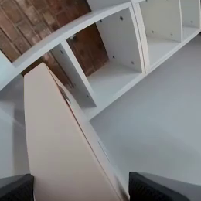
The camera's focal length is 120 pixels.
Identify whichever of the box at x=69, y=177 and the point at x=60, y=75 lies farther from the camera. point at x=60, y=75
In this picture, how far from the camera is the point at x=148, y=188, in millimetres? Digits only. 65
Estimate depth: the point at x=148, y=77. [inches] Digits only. 38.4
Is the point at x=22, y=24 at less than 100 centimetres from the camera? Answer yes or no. yes
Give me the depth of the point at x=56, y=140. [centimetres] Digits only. 9.6
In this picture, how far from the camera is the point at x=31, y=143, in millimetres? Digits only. 97
